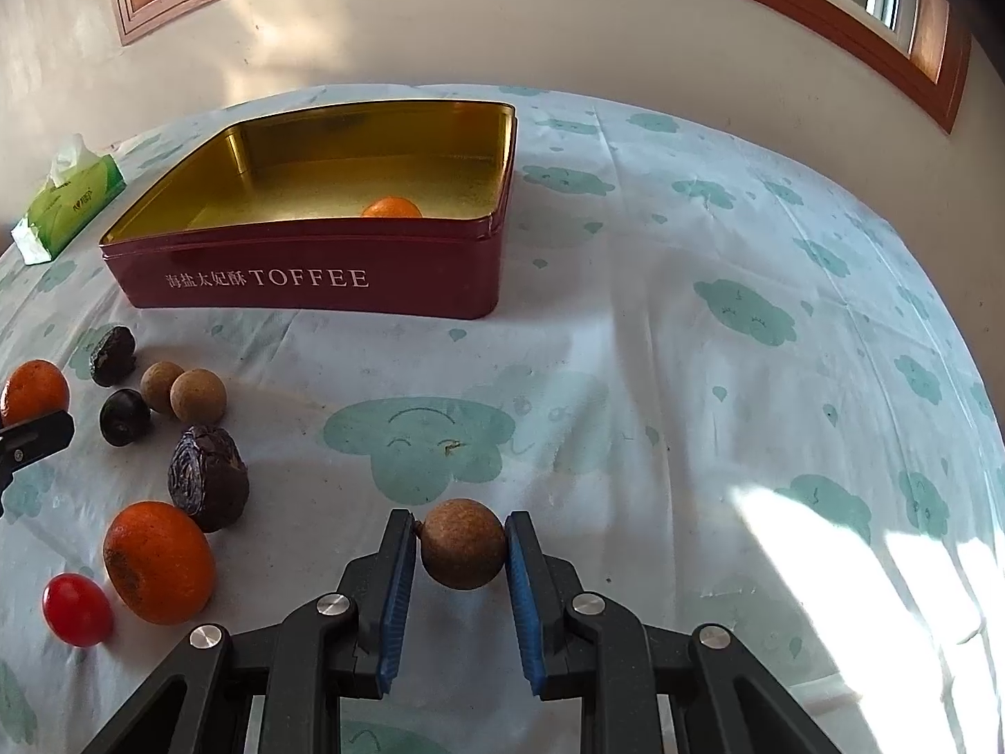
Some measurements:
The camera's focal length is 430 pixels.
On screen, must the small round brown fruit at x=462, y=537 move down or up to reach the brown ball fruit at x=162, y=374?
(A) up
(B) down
A
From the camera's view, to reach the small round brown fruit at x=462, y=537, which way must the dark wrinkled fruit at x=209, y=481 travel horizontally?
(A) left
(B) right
B
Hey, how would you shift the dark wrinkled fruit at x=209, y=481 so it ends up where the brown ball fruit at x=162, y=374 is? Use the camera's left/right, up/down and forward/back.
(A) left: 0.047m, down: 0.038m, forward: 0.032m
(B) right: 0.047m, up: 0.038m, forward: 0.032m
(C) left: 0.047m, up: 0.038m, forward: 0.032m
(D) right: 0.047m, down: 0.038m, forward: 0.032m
C
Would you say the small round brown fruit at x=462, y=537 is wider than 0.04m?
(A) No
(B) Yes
A
